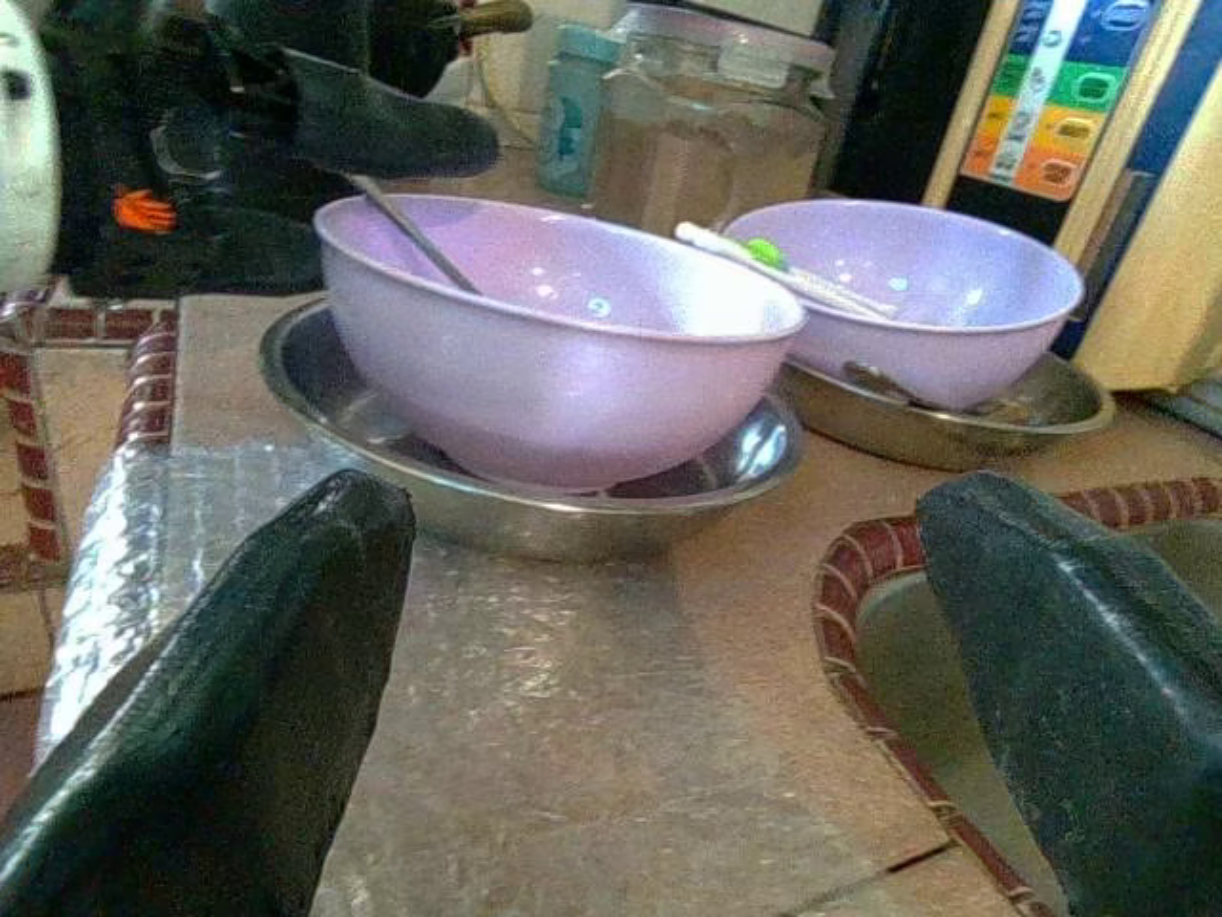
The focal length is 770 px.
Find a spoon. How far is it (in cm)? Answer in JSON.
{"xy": [363, 182], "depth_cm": 23.5}
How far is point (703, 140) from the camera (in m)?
0.422
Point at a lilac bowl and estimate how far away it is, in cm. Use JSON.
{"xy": [613, 348], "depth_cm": 17.4}
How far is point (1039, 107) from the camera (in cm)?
37.9
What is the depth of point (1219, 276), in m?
0.371
